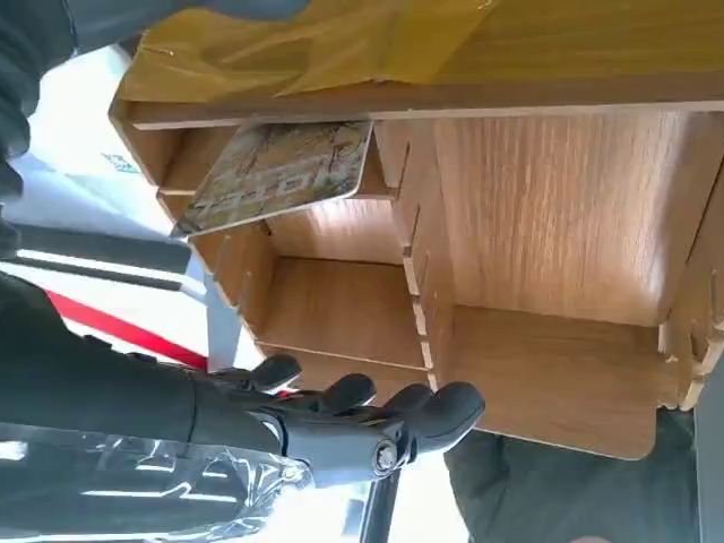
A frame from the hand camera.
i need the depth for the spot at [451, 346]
0.26 m

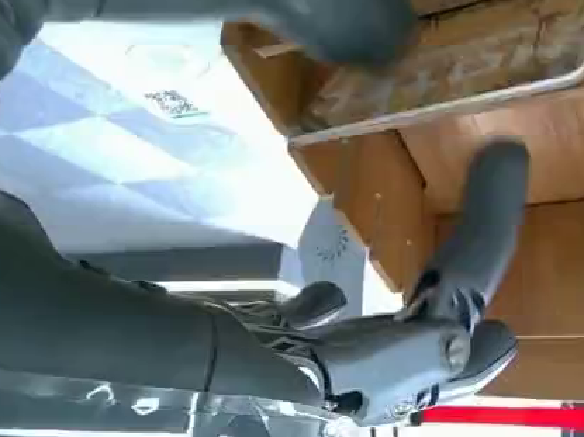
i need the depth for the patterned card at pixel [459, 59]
0.10 m

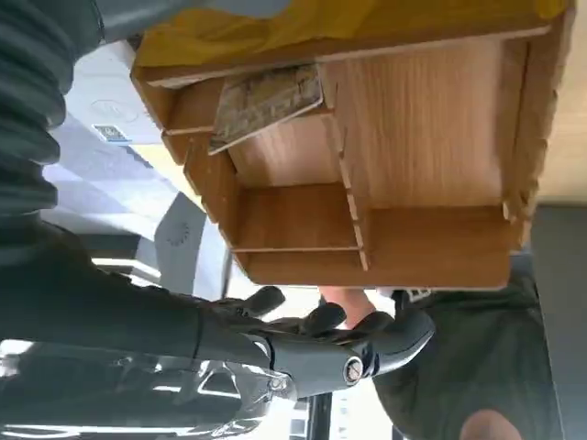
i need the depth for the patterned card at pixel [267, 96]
0.20 m

